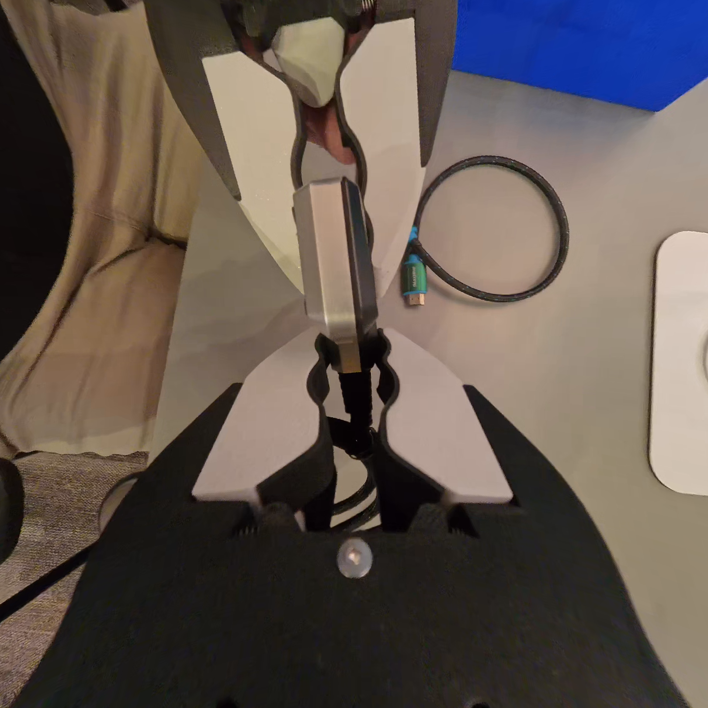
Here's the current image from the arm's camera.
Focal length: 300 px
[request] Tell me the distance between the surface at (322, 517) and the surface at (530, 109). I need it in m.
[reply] Looks like 0.400 m.
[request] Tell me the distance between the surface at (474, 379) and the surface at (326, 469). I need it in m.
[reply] Looks like 0.207 m.
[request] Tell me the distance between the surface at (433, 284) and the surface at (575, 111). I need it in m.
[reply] Looks like 0.211 m.
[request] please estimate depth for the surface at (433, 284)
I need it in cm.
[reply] 25.7 cm from the camera.
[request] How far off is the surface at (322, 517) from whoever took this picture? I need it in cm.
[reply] Looks like 23.4 cm.
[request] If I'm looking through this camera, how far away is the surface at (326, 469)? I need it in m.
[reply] 0.078 m from the camera.
